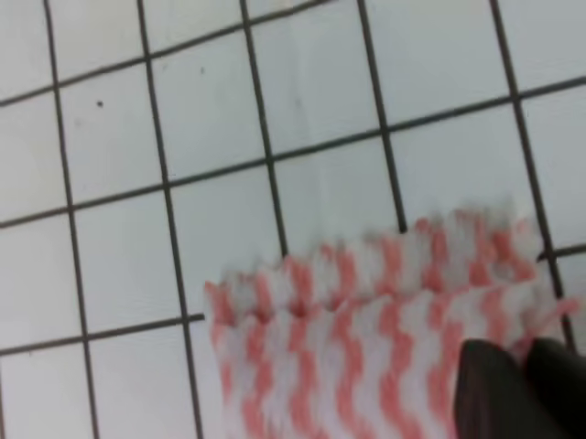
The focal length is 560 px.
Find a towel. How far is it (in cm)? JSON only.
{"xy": [366, 311], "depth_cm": 16.7}
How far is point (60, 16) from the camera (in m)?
0.24
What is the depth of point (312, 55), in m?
0.20
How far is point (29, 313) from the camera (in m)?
0.24
